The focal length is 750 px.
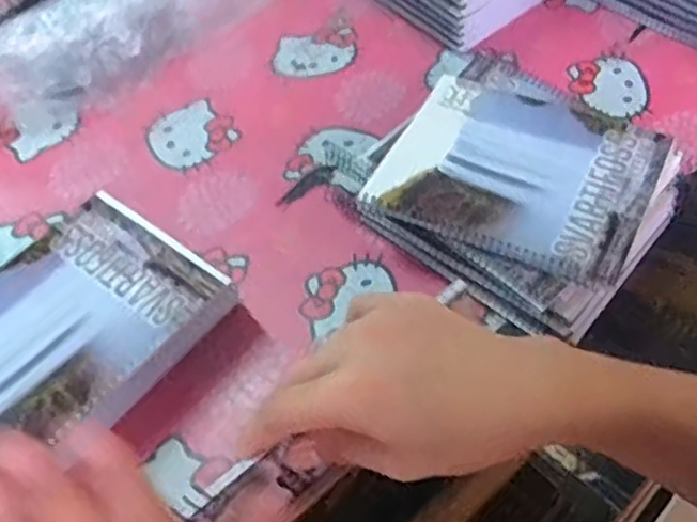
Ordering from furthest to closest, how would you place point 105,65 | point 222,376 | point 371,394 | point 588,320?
point 105,65, point 222,376, point 588,320, point 371,394

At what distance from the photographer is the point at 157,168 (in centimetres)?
70.1

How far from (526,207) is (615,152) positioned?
8.5cm

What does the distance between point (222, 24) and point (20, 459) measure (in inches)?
22.68

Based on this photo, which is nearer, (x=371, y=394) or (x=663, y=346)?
(x=371, y=394)

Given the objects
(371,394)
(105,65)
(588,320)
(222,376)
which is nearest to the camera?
(371,394)

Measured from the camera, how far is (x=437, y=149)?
574mm

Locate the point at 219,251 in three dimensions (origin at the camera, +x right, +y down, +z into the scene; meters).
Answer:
(-0.099, -0.009, 0.633)

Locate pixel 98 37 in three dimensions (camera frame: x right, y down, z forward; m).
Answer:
(-0.225, -0.209, 0.739)

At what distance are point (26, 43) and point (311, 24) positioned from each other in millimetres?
256

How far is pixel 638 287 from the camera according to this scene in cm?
54.1

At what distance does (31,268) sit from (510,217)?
1.129ft

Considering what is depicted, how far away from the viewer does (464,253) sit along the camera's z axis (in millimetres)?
532

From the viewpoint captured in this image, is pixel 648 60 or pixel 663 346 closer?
pixel 663 346

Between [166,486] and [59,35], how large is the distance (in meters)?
0.427

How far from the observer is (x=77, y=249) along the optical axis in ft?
1.925

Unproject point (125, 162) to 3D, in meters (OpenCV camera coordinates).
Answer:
(-0.192, -0.089, 0.711)

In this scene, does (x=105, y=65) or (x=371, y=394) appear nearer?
(x=371, y=394)

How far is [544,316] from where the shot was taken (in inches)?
20.24

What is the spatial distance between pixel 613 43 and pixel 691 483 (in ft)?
1.587

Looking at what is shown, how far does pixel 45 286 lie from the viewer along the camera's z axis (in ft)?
1.881

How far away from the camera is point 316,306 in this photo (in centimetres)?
58.3

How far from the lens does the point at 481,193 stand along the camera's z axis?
1.778ft
